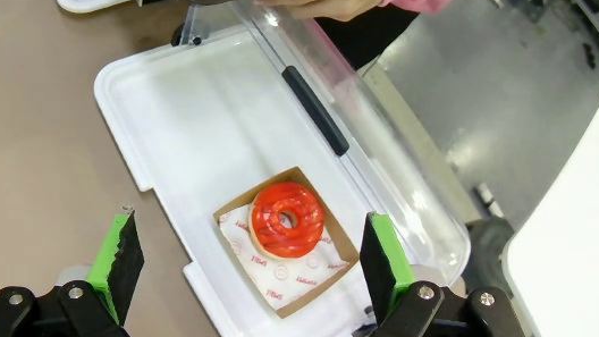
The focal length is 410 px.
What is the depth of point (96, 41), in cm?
57.2
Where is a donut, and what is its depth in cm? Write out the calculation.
Position in the image: (278, 239)
Opposite edges: (286, 183), (286, 258)
Span in pixels = 258 − 183 = 75 px
Real span ≈ 8.9 cm
Distance = focal length × real span ÷ span in pixels = 410 × 8.9 ÷ 75 = 48.7 cm
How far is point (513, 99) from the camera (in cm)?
219.5
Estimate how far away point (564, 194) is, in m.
0.683
